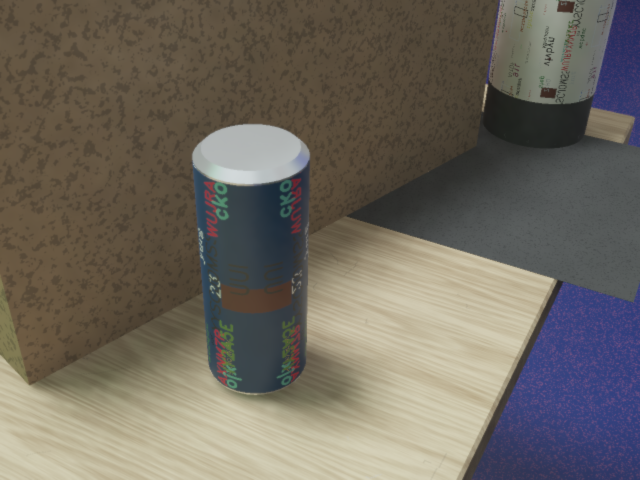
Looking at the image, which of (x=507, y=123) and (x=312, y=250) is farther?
(x=507, y=123)

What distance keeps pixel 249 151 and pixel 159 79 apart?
7.5 centimetres

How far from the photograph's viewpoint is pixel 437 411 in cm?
40.0

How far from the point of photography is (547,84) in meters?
0.613

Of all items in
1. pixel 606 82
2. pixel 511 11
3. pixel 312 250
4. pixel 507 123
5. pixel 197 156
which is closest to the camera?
pixel 197 156

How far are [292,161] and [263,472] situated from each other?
0.147m

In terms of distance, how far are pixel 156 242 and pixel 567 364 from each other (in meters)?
1.046

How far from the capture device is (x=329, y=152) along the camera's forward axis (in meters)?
0.507

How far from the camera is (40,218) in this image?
37.0 cm

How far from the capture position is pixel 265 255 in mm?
352

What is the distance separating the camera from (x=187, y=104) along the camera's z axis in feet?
1.328

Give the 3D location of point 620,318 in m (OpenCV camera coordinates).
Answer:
(0.551, 0.144, 1.423)

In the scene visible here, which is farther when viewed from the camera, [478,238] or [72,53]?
[478,238]

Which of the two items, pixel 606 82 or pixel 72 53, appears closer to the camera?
pixel 72 53

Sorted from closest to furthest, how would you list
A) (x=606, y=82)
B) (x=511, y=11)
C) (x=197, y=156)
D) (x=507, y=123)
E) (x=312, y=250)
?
1. (x=197, y=156)
2. (x=312, y=250)
3. (x=511, y=11)
4. (x=507, y=123)
5. (x=606, y=82)

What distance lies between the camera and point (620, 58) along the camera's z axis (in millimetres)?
2501

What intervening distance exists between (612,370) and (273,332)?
1.077m

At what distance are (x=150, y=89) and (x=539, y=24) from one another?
337 millimetres

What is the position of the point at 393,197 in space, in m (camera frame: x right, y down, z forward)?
(0.054, -0.031, 0.574)

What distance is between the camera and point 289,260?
1.185 ft

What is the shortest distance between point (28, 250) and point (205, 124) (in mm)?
113

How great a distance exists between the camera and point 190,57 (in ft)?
1.291

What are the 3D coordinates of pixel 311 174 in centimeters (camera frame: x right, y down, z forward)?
(-0.6, -4.3, 50.4)
